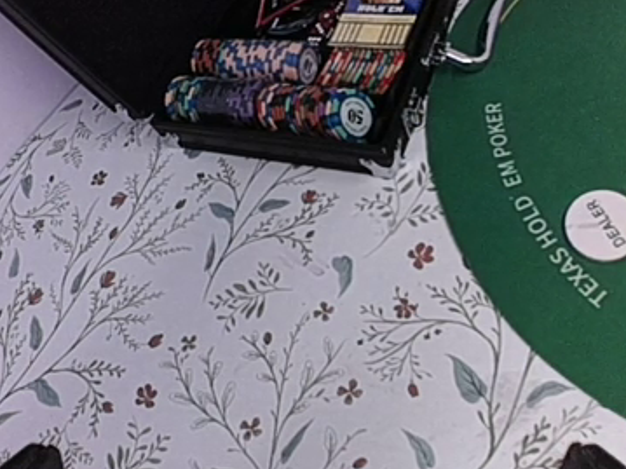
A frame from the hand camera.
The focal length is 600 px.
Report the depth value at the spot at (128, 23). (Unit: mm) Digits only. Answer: 449
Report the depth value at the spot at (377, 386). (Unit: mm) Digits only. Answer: 326
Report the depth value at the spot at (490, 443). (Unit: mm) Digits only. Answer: 289
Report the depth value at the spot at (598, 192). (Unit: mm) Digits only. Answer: 335
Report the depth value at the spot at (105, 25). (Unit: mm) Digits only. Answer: 433
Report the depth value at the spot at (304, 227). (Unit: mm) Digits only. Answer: 398
